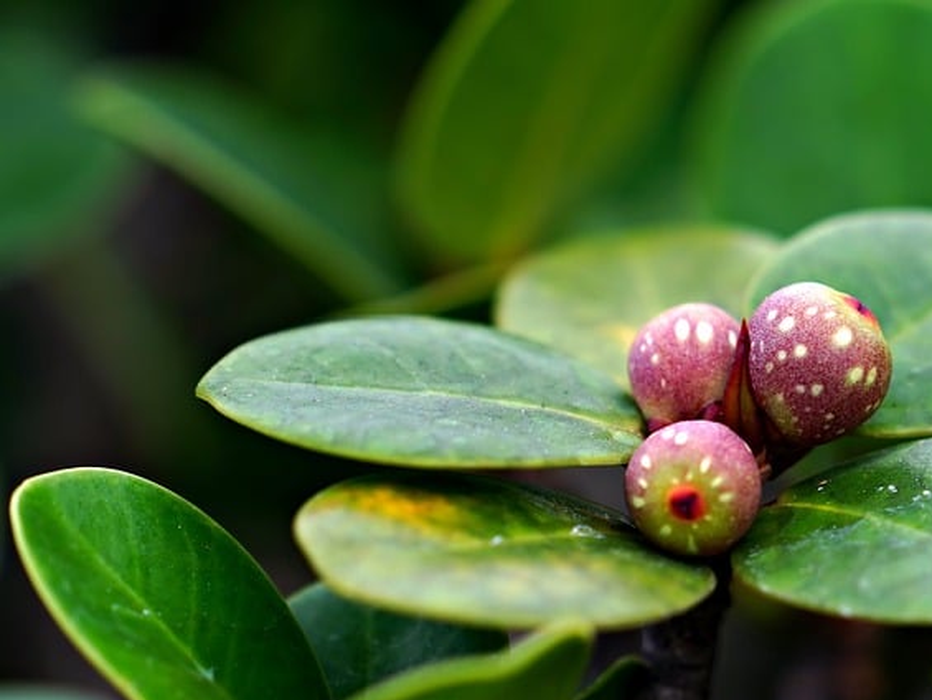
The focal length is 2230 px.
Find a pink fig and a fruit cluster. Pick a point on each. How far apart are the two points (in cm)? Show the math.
Pink fig: at (815, 362), depth ~ 16.1 cm
Fruit cluster: at (744, 405), depth ~ 16.4 cm
Gap across the image ~ 0.6 cm
Depth gap = 16.4 - 16.1 = 0.3 cm
Total distance = sqrt(gap across the image**2 + depth gap**2) = sqrt(0.6**2 + 0.3**2) = 0.7 cm
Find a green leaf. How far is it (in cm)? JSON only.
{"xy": [426, 397], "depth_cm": 16.3}
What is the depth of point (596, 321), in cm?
20.3
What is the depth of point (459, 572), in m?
0.143
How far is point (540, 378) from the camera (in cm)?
17.1
